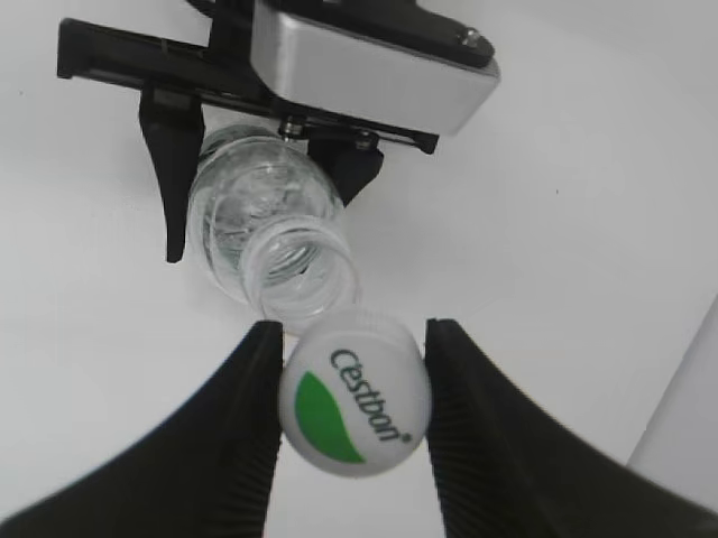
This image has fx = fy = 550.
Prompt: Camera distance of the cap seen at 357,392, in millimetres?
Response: 103 mm

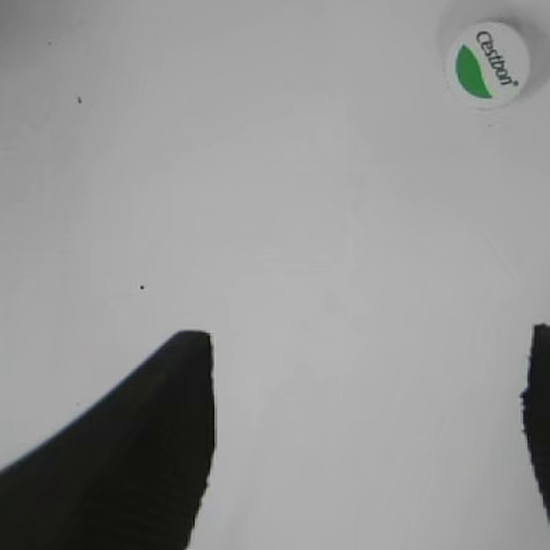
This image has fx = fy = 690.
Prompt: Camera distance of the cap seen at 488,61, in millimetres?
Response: 243 mm

